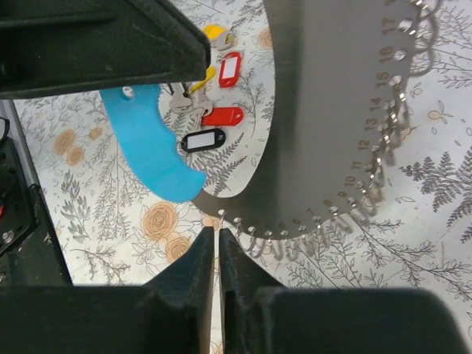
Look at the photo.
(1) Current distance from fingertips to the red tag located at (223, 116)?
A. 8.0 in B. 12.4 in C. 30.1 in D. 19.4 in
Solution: A
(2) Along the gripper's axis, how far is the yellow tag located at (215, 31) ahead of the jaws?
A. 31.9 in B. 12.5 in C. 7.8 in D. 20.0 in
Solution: B
